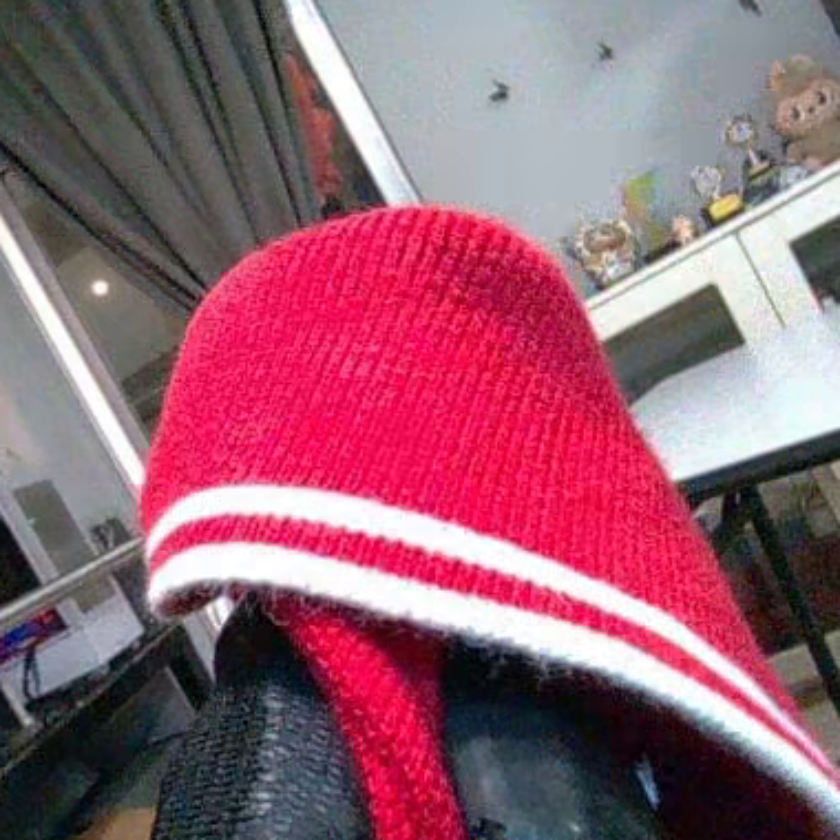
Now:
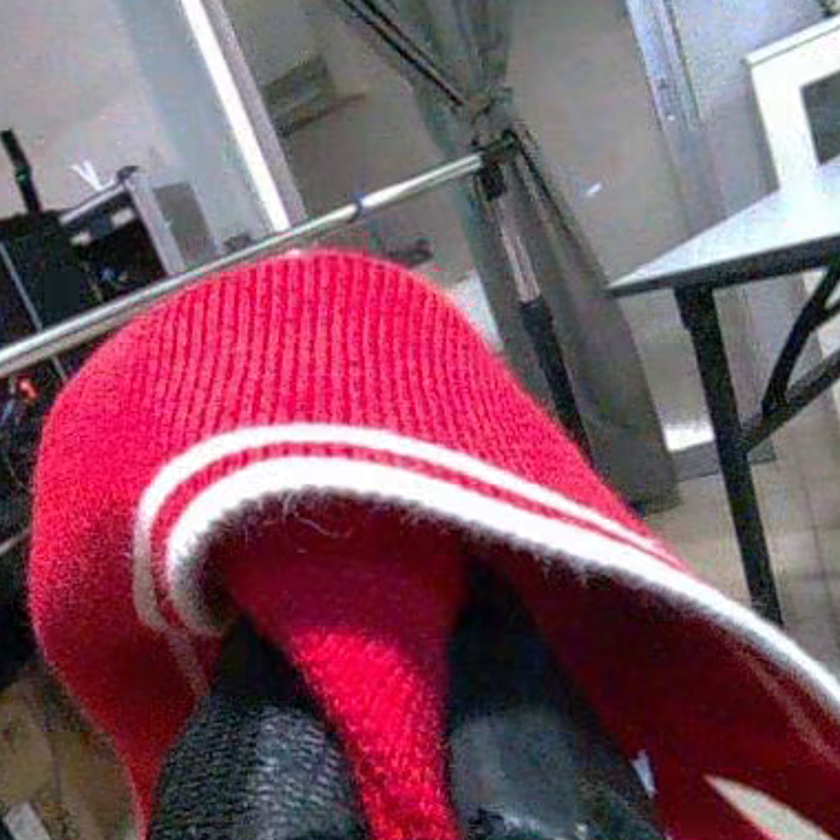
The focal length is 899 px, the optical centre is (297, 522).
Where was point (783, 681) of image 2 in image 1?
on the gripper
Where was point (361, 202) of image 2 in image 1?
hidden
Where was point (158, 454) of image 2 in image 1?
moved
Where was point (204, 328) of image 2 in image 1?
moved
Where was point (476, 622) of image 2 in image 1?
on the gripper
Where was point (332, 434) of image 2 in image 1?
moved
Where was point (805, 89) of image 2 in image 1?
hidden
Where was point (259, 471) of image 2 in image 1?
moved
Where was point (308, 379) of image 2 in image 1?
moved
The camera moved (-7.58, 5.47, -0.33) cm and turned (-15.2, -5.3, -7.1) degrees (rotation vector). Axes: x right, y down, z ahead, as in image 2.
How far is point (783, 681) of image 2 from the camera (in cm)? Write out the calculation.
Same point in image 1: it moves with the camera, so can't triangulate
Depth ~ 7.4 cm
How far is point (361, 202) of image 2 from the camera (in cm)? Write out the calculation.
Same point in image 1: hidden, so can't triangulate
Depth ~ 84.2 cm
